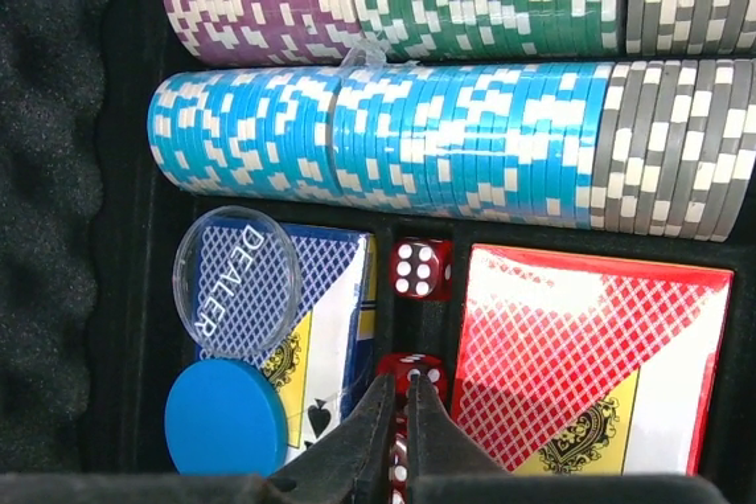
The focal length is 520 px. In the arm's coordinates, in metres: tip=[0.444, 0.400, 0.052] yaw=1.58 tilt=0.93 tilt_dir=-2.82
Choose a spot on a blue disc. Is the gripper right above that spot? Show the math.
Blue disc: at (224, 417)
Going straight down, the gripper lands at: (408, 387)
Gap right in the picture ≈ -0.067 m
Gap up in the picture ≈ -0.012 m
Picture right, in the arm's axes = (cos(yaw), sin(yaw)) = (cos(1.58), sin(1.58)) = (-0.009, 1.000)
Picture up, in the arm's axes = (-sin(yaw), cos(yaw)) = (-1.000, -0.009)
Move = gap right × picture right + gap up × picture up = -0.067 × (-0.009, 1.000) + (-0.012) × (-1.000, -0.009) = (0.013, -0.067) m
New position = tip + move = (0.444, 0.400) + (0.013, -0.067) = (0.457, 0.333) m
Length of the move = √(0.013² + (-0.067)²) = 0.068 m
Lined up (within 0.02 m)? 0.068 ≥ 0.02, so no
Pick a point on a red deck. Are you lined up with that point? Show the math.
Red deck: at (595, 356)
Going straight down, the gripper lands at: (408, 387)
Gap right in the picture ≈ 0.051 m
Gap up in the picture ≈ 0.010 m
Picture right, in the arm's axes = (cos(yaw), sin(yaw)) = (cos(1.58), sin(1.58)) = (-0.009, 1.000)
Picture up, in the arm's axes = (-sin(yaw), cos(yaw)) = (-1.000, -0.009)
Move = gap right × picture right + gap up × picture up = 0.051 × (-0.009, 1.000) + 0.010 × (-1.000, -0.009) = (-0.010, 0.051) m
New position = tip + move = (0.444, 0.400) + (-0.010, 0.051) = (0.434, 0.451) m
Length of the move = √((-0.010)² + 0.051²) = 0.052 m
Lined up (within 0.02 m)? 0.052 ≥ 0.02, so no
